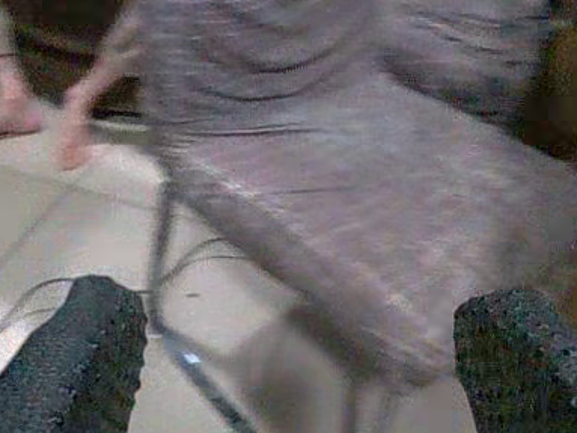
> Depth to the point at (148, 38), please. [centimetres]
71 centimetres.
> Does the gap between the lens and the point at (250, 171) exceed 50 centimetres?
Yep.
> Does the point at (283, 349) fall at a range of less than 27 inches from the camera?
Nope.
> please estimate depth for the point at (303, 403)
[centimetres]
97 centimetres.
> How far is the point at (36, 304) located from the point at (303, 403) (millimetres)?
503 millimetres.
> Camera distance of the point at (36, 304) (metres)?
1.06 metres.
